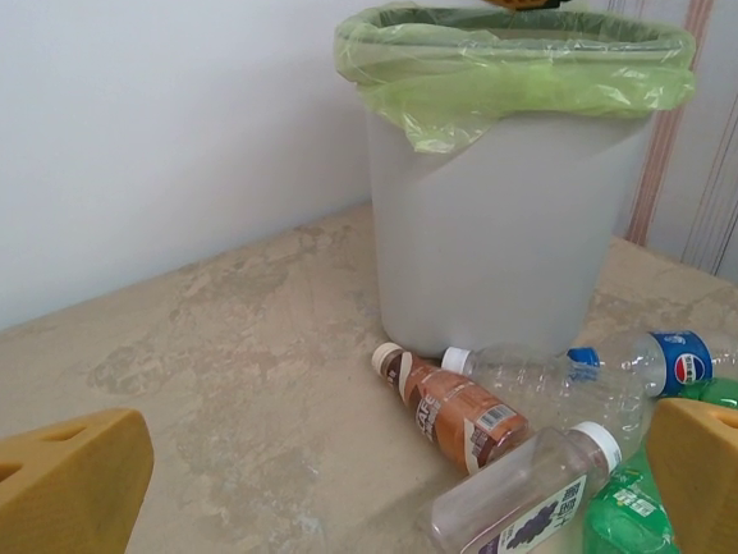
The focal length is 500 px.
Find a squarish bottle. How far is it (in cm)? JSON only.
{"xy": [523, 497], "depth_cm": 31.2}
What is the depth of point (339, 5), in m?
0.668
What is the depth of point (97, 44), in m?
0.514
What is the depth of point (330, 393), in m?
0.460
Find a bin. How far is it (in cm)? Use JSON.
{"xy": [504, 221], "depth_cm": 38.6}
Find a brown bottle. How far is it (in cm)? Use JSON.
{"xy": [457, 406], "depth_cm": 37.5}
